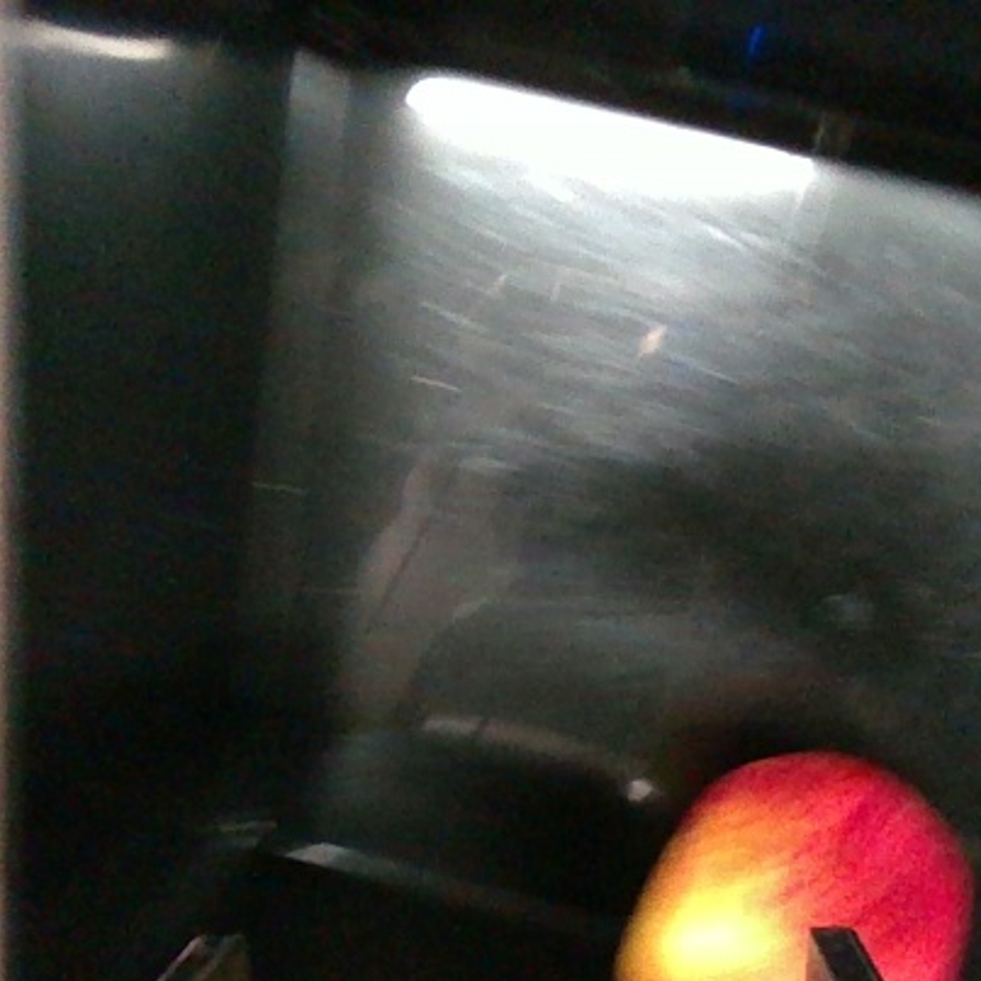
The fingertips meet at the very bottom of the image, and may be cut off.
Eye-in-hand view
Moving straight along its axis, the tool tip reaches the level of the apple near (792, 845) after 6.2 centimetres.
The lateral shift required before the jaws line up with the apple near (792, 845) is 5.8 centimetres right.
